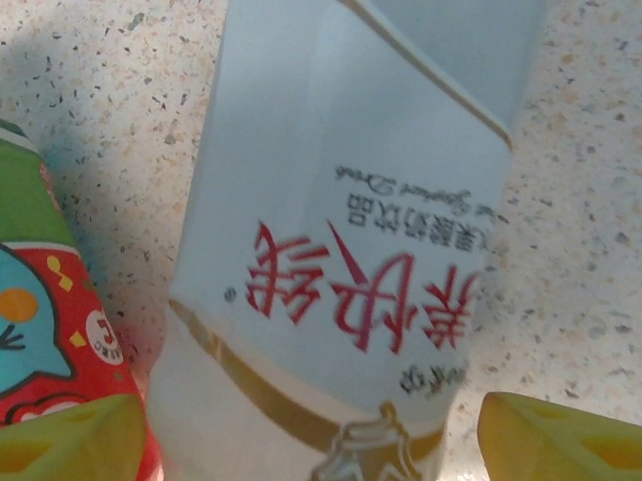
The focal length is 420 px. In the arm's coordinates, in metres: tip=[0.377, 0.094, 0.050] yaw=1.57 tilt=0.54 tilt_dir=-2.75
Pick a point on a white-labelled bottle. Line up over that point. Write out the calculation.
White-labelled bottle: at (335, 267)
Where the gripper would land: (310, 416)
Error right in the picture ≈ 0.011 m
Error up in the picture ≈ 0.033 m
Picture right, in the arm's axes = (cos(yaw), sin(yaw)) = (cos(1.57), sin(1.57)) = (0.001, 1.000)
Picture up, in the arm's axes = (-sin(yaw), cos(yaw)) = (-1.000, 0.001)
Move = error right · picture right + error up · picture up = 0.011 · (0.001, 1.000) + 0.033 · (-1.000, 0.001) = (-0.033, 0.011) m
New position = tip + move = (0.377, 0.094) + (-0.033, 0.011) = (0.344, 0.105) m
Distance to move = √((-0.033)² + 0.011²) = 0.035 m
Already lined up (within 0.02 m)? 0.035 ≥ 0.02, so no
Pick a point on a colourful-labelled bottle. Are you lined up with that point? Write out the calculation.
Colourful-labelled bottle: at (14, 310)
Where the gripper would land: (310, 416)
Error right in the picture ≈ -0.072 m
Error up in the picture ≈ 0.024 m
Picture right, in the arm's axes = (cos(yaw), sin(yaw)) = (cos(1.57), sin(1.57)) = (0.001, 1.000)
Picture up, in the arm's axes = (-sin(yaw), cos(yaw)) = (-1.000, 0.001)
Move = error right · picture right + error up · picture up = -0.072 · (0.001, 1.000) + 0.024 · (-1.000, 0.001) = (-0.024, -0.072) m
New position = tip + move = (0.377, 0.094) + (-0.024, -0.072) = (0.353, 0.022) m
Distance to move = √((-0.024)² + (-0.072)²) = 0.076 m
Lined up (within 0.02 m)? 0.076 ≥ 0.02, so no
